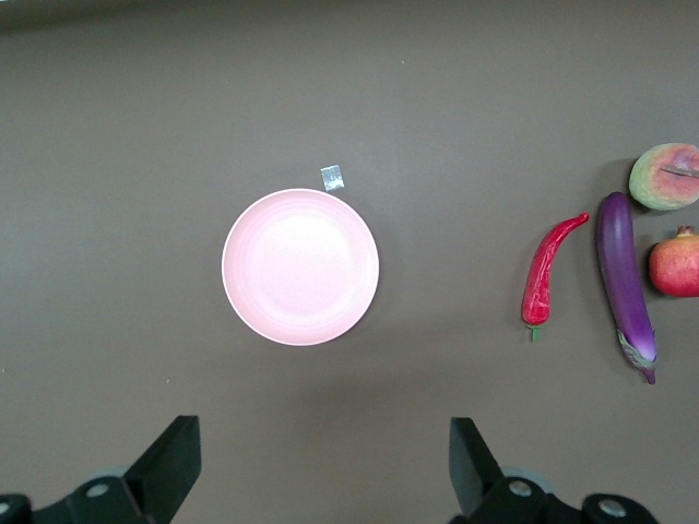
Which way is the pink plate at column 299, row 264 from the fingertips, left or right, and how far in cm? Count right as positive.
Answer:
-5.9
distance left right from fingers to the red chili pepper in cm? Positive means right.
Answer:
24.5
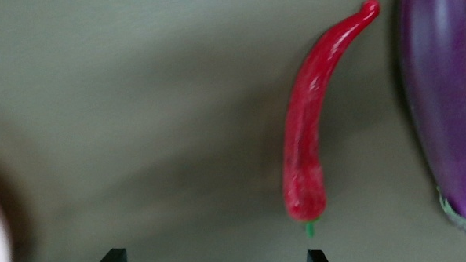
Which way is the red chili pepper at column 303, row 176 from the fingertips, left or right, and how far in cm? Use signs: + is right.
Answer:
5.9
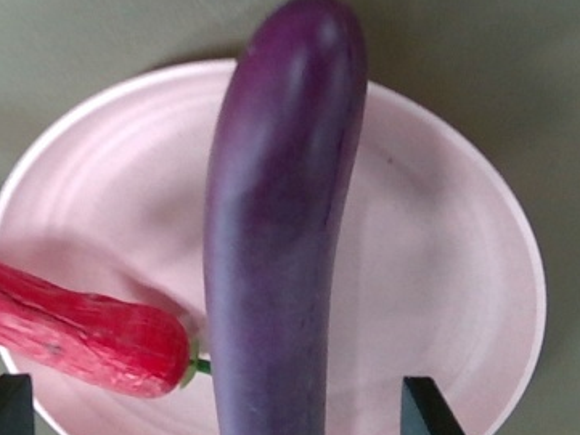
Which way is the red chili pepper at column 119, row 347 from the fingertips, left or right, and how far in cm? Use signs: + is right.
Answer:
-4.0
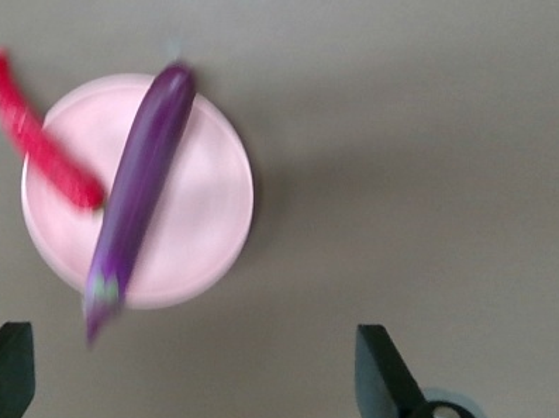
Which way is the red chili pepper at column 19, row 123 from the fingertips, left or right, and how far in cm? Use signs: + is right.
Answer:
-17.3
